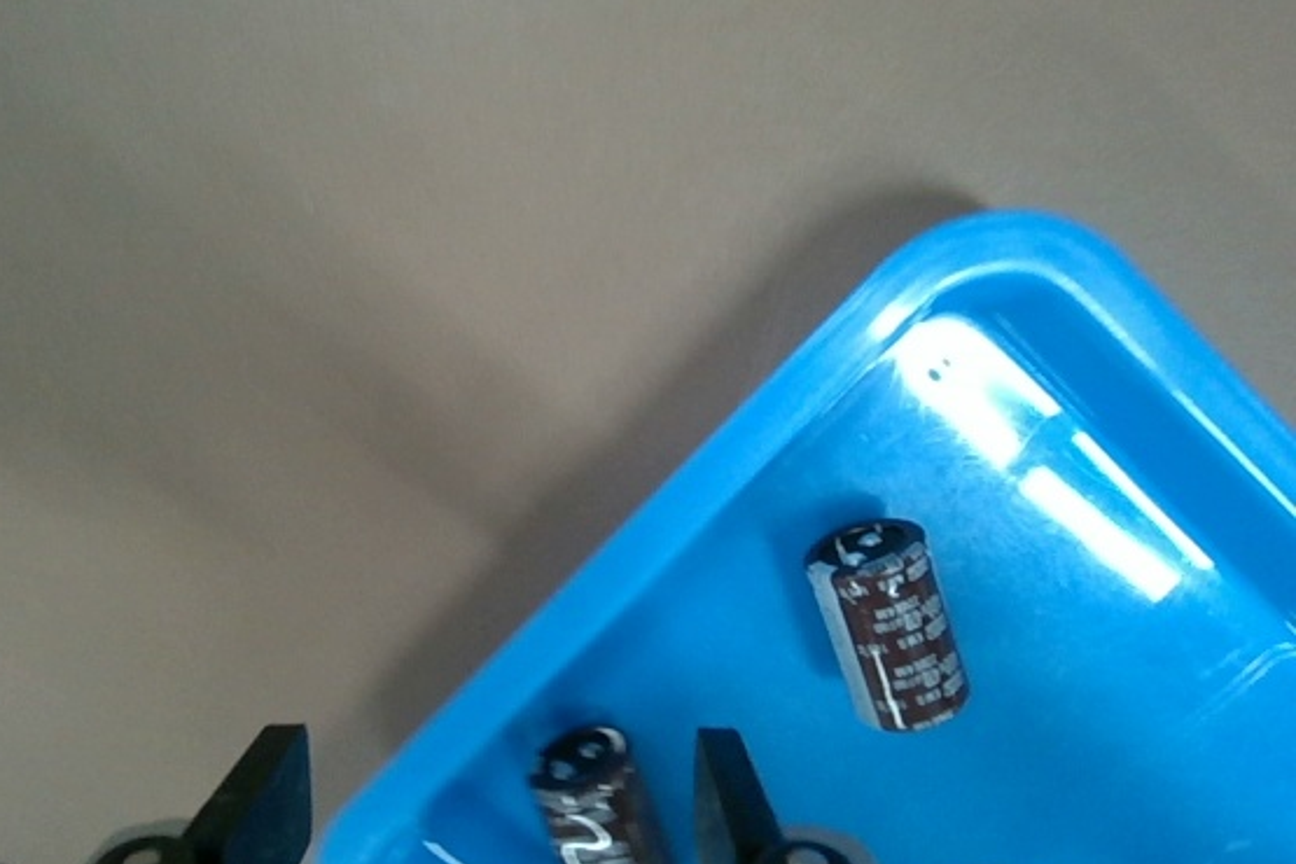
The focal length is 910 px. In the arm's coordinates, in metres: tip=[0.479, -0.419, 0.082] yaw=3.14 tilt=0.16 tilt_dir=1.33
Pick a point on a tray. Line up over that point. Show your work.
Tray: pixel (1007, 395)
Going straight down, the gripper lands at: (523, 648)
Error right in the image ≈ 0.123 m
Error up in the image ≈ 0.057 m
Image right, in the arm's axes = (cos(yaw), sin(yaw)) = (cos(3.14), sin(3.14)) = (-1.000, 0.002)
Image up, in the arm's axes = (-sin(yaw), cos(yaw)) = (-0.002, -1.000)
Move = error right × image right + error up × image up = 0.123 × (-1.000, 0.002) + 0.057 × (-0.002, -1.000) = (-0.123, -0.057) m
New position = tip + move = (0.479, -0.419) + (-0.123, -0.057) = (0.356, -0.476) m
Length of the move = √((-0.123)² + (-0.057)²) = 0.136 m
Lined up before moving (within 0.02 m)? 0.136 ≥ 0.02, so no
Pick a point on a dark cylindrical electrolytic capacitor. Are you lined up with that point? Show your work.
Dark cylindrical electrolytic capacitor: pixel (872, 577)
Going straight down, the gripper lands at: (523, 648)
Error right in the image ≈ 0.083 m
Error up in the image ≈ 0.019 m
Image right, in the arm's axes = (cos(yaw), sin(yaw)) = (cos(3.14), sin(3.14)) = (-1.000, 0.002)
Image up, in the arm's axes = (-sin(yaw), cos(yaw)) = (-0.002, -1.000)
Move = error right × image right + error up × image up = 0.083 × (-1.000, 0.002) + 0.019 × (-0.002, -1.000) = (-0.083, -0.019) m
New position = tip + move = (0.479, -0.419) + (-0.083, -0.019) = (0.396, -0.438) m
Length of the move = √((-0.083)² + (-0.019)²) = 0.085 m
Lined up (within 0.02 m)? 0.085 ≥ 0.02, so no
